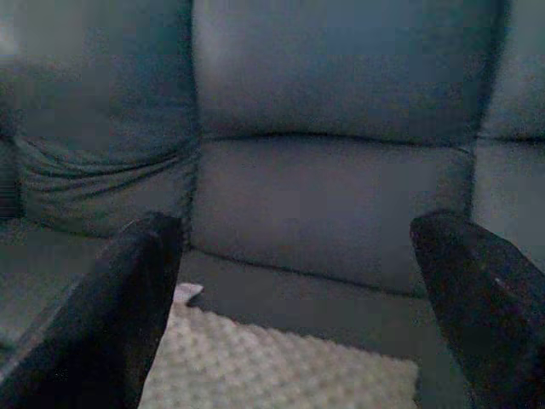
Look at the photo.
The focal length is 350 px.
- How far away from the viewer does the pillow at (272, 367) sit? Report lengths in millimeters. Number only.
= 415
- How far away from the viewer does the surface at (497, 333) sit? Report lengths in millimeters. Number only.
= 64
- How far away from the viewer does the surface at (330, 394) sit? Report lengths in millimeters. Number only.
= 386
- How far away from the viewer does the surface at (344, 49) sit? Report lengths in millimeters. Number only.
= 543
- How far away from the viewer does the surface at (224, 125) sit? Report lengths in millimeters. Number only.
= 697
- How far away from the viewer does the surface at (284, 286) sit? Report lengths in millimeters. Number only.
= 638
